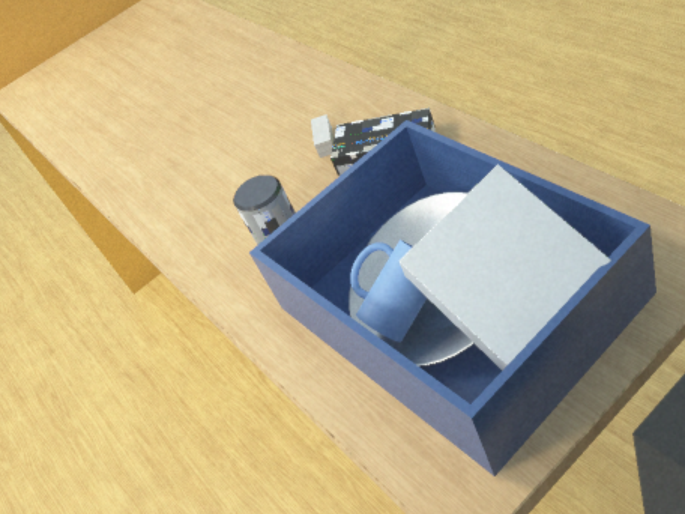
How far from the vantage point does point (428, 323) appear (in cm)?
100.9

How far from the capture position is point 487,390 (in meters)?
0.797

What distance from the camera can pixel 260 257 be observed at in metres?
1.036

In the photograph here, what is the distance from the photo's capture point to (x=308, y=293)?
37.98 inches

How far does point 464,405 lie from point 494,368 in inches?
6.56

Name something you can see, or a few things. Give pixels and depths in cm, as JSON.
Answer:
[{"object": "block", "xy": [322, 136], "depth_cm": 132.7}, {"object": "mug", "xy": [388, 293], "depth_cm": 96.8}, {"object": "can", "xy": [263, 205], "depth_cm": 112.7}, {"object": "box", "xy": [500, 265], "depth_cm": 87.1}]

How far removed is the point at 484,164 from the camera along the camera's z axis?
1029 mm

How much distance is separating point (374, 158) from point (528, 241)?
310 mm

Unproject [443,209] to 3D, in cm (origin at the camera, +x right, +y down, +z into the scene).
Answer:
(13.7, -6.4, 106.9)

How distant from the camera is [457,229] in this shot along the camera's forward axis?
2.928 ft

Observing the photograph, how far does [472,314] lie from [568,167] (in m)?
0.383

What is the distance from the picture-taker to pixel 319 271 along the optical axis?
1.133 m

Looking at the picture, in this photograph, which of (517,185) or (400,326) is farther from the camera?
(400,326)

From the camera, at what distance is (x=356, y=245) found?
1.161m

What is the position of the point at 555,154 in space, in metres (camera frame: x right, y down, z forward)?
(0.317, -0.153, 1.162)

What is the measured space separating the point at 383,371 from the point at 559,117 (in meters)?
1.630
